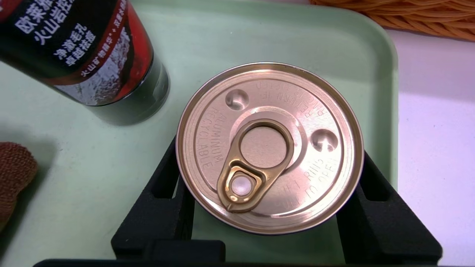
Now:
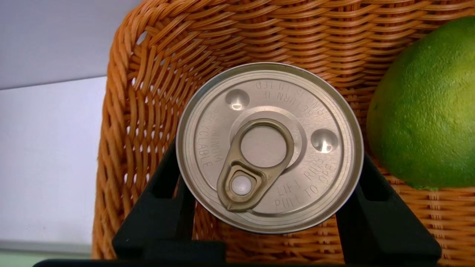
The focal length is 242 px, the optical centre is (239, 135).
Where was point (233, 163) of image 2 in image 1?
moved
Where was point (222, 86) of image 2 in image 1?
moved
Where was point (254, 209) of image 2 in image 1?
moved
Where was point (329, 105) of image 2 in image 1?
moved
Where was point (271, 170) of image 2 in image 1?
moved
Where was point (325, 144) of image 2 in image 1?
moved
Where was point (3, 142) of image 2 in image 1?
out of view
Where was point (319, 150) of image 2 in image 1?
moved
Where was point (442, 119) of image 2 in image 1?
out of view
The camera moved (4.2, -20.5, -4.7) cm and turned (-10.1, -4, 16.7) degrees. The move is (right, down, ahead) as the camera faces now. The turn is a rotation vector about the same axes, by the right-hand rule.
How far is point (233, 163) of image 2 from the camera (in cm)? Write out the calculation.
Match in image 1: it moved, so can't triangulate
Estimated depth ≈ 8.2 cm
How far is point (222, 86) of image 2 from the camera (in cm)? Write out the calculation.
Match in image 1: it moved, so can't triangulate
Estimated depth ≈ 9.2 cm
